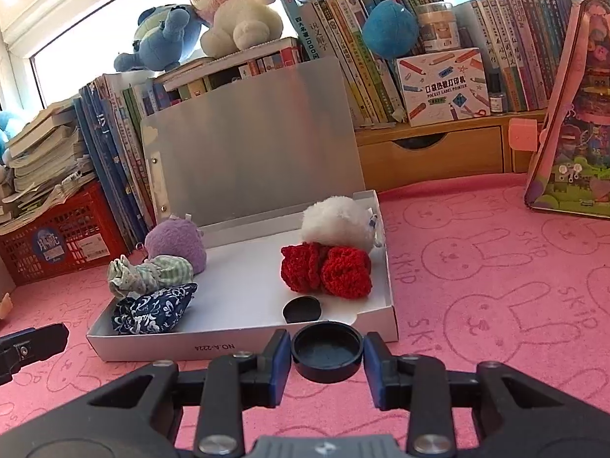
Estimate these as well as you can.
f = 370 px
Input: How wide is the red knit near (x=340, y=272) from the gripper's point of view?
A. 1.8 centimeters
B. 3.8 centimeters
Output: B. 3.8 centimeters
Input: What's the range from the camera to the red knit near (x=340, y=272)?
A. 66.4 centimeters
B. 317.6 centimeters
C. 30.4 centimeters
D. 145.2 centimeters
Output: C. 30.4 centimeters
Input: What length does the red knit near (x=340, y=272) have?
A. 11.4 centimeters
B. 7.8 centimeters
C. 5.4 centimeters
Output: B. 7.8 centimeters
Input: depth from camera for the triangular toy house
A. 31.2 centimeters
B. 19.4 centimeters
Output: A. 31.2 centimeters
